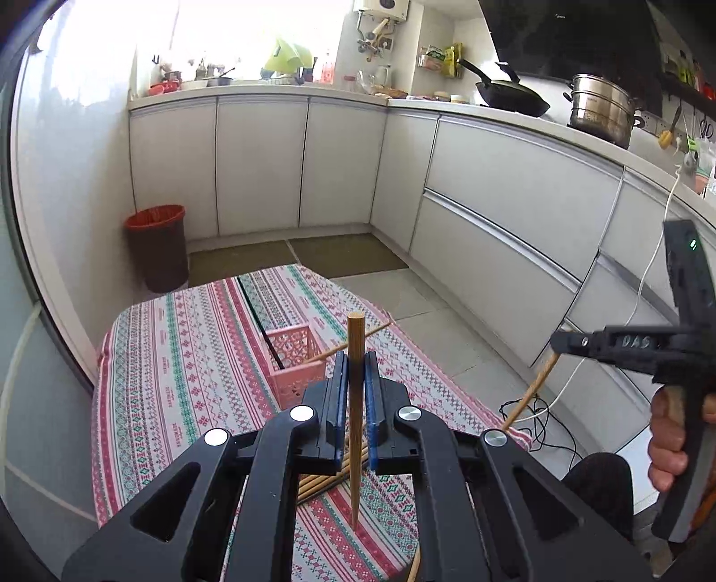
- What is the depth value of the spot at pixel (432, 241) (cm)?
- Estimated at 108.0 cm.
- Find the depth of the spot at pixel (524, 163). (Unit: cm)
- Close to 63.3 cm.
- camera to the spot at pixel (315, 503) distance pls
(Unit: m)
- The camera is 0.264 m from the spot at pixel (315, 503).
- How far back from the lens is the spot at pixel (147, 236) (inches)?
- That's 29.9 in.
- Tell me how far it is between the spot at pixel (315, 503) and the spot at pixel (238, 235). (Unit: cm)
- Roughly 123.2 cm in a straight line.
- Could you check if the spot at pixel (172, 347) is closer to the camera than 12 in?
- no
